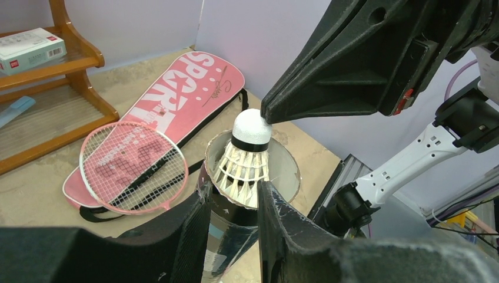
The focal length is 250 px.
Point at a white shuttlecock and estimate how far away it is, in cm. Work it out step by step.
Pixel: (243, 163)
Endpoints: (232, 199), (264, 119)
Size in pixels = sqrt((264 - 232)**2 + (199 - 119)**2) = 86 px
True size ~ 5.4 cm
Depth = focal length * true size / size in pixels = 250 * 5.4 / 86 = 15.7 cm
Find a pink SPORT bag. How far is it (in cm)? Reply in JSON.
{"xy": [200, 85], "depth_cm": 80.3}
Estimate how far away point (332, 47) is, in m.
0.142
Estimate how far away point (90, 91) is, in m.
0.614
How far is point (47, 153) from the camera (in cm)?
51.8
